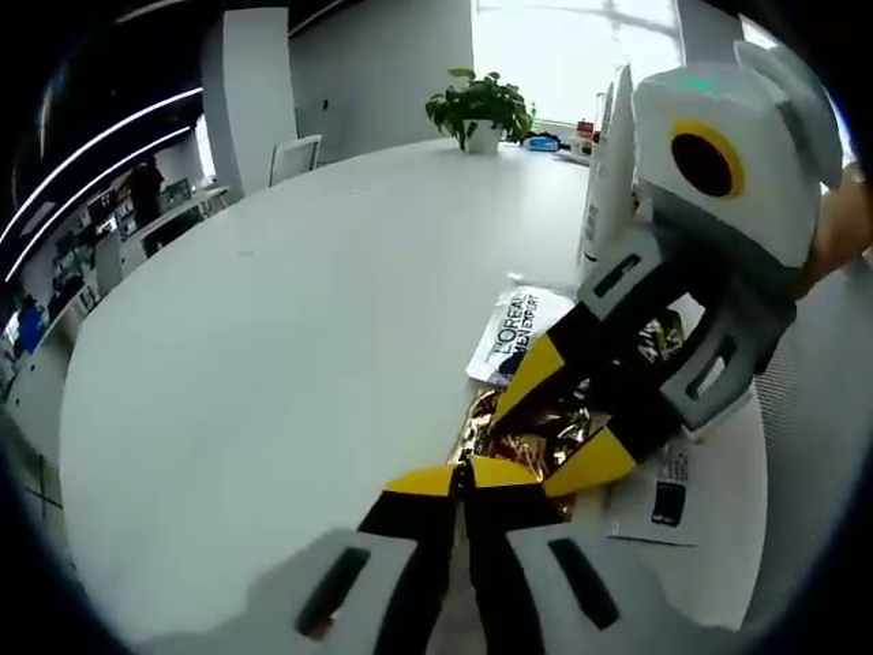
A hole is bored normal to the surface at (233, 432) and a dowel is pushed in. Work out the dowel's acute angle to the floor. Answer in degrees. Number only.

90

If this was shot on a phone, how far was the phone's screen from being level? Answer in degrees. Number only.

48

